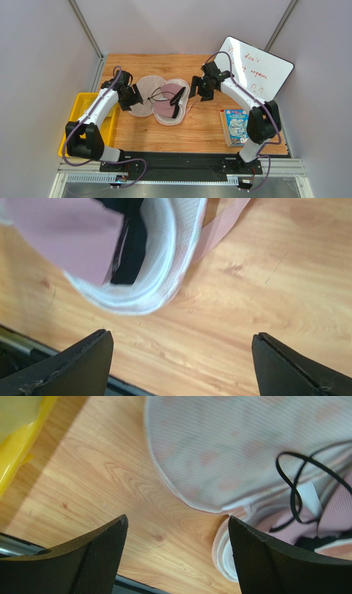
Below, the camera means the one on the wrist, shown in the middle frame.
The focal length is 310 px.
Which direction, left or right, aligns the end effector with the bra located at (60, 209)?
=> left
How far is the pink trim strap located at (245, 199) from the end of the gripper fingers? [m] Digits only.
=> 0.145
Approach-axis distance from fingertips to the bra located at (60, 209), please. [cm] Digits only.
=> 15.9
